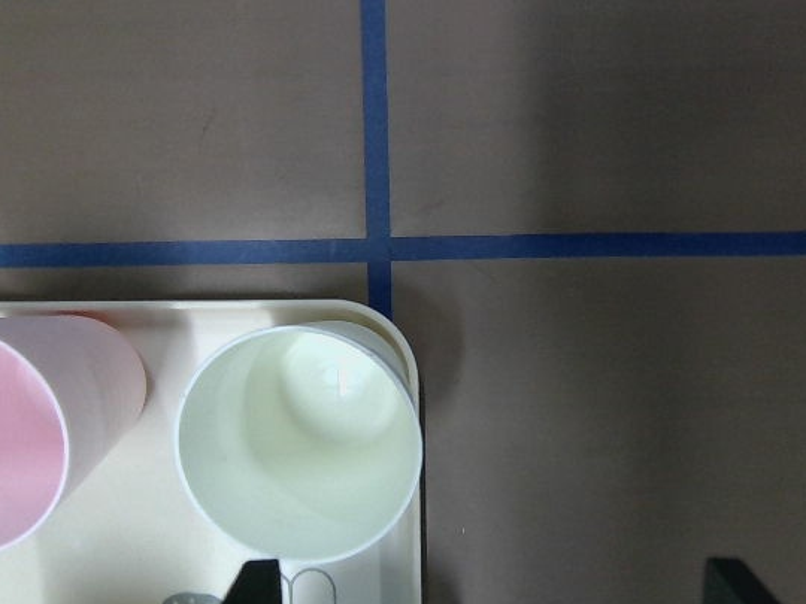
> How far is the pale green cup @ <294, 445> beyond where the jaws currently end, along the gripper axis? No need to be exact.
13 cm
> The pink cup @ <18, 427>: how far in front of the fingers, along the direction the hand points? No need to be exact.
12 cm
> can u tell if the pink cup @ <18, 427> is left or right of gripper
left
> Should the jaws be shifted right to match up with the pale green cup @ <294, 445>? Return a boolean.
false
